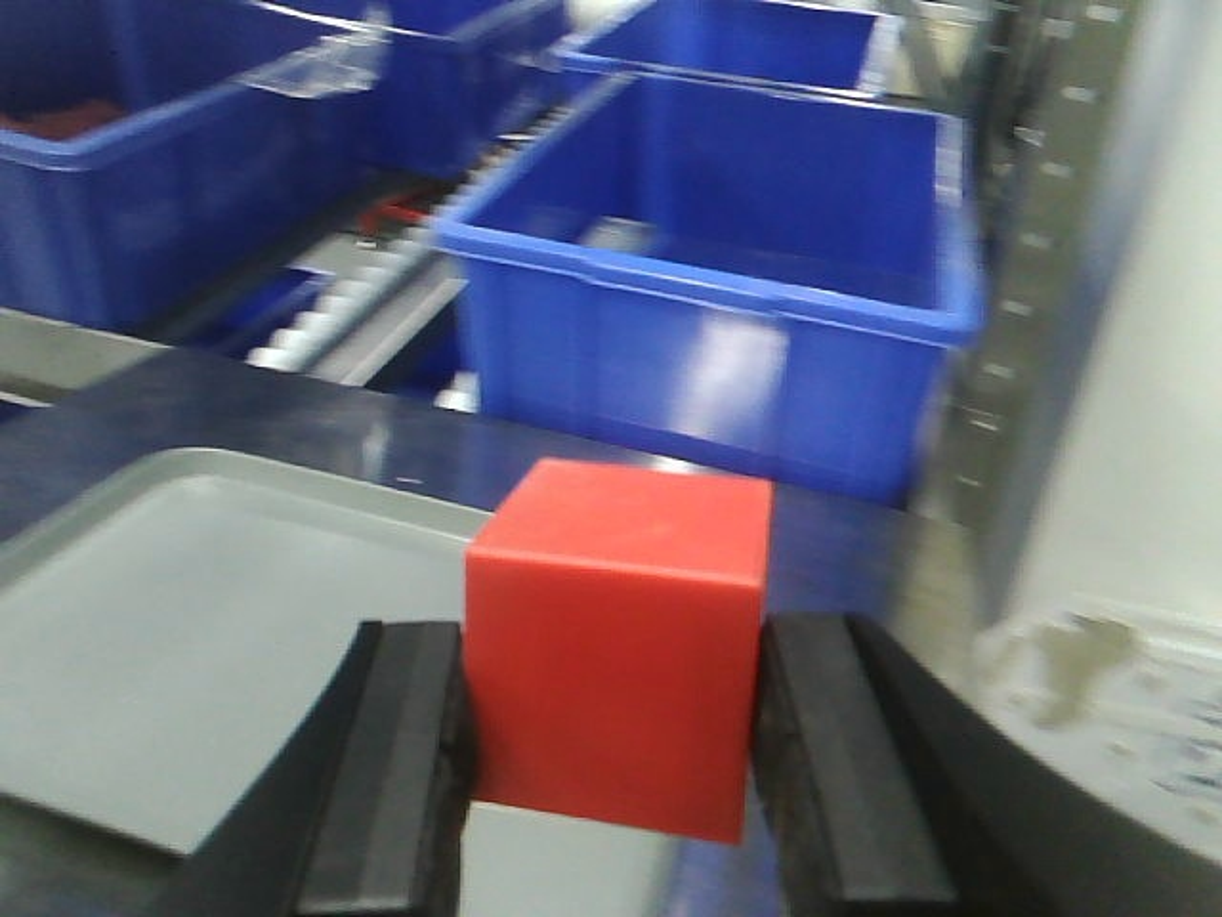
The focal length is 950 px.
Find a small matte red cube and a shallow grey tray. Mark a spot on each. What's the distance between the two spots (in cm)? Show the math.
Small matte red cube: at (621, 633), depth ≈ 10.7 cm
Shallow grey tray: at (155, 633), depth ≈ 45.4 cm
Difference in the image plane ≈ 22.9 cm
Depth difference = 45.4 - 10.7 = 34.7 cm
Total distance = sqrt(difference in the image plane^2 + depth difference^2) = sqrt(22.9^2 + 34.7^2) = 41.6 cm
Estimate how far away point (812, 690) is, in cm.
10.3
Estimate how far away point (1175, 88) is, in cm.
66.8
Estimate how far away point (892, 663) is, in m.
0.10
